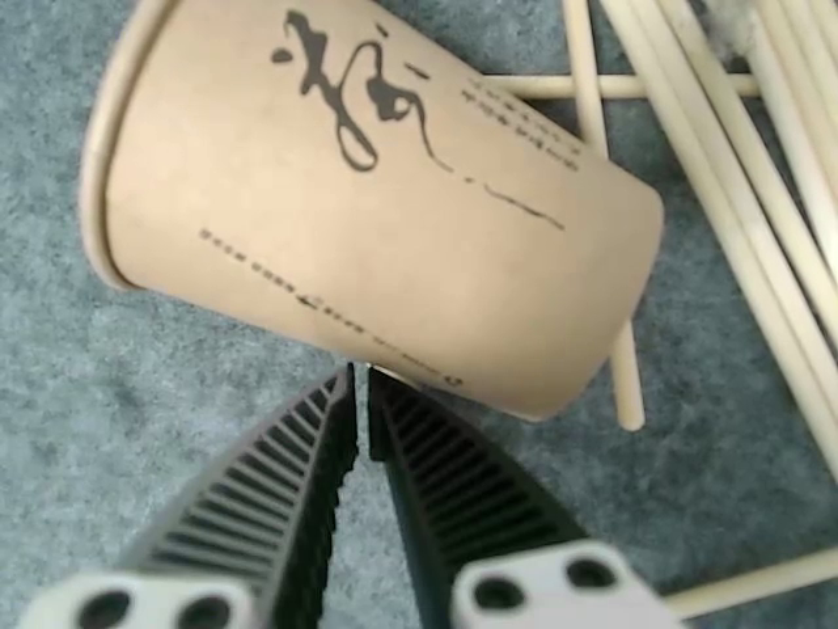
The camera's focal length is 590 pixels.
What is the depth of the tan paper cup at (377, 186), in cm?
9.3
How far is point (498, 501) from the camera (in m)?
0.090
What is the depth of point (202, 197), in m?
0.092
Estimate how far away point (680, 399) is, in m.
0.141
